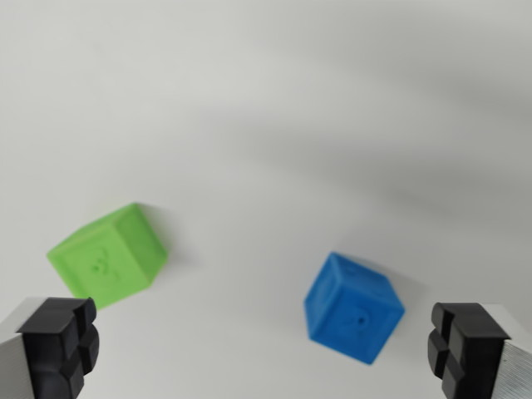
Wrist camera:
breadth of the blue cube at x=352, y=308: 72 mm
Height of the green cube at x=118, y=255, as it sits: 53 mm
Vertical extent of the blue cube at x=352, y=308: 52 mm
